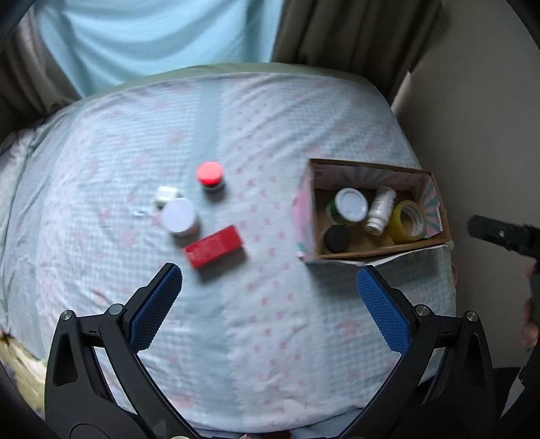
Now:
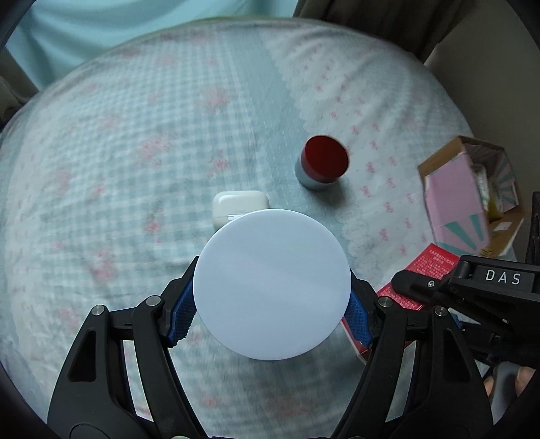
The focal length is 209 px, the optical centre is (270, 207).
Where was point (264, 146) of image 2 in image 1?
[189, 166]
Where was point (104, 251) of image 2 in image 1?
[107, 205]
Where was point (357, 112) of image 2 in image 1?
[259, 146]
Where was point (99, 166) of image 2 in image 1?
[114, 165]
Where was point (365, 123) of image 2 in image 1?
[261, 153]
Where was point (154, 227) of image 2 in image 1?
[131, 198]
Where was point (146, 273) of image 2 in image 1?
[123, 217]
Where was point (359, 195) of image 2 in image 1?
[234, 198]
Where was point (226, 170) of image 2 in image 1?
[168, 176]
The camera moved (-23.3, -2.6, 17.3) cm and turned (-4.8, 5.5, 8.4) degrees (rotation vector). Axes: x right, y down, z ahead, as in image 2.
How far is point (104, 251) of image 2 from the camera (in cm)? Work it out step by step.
In image 1: (107, 205)
Lens distortion: too large to triangulate
Depth ≈ 17.7 cm
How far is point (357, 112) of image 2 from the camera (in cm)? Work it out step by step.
In image 1: (259, 146)
Lens distortion: too large to triangulate
Depth ≈ 28.8 cm
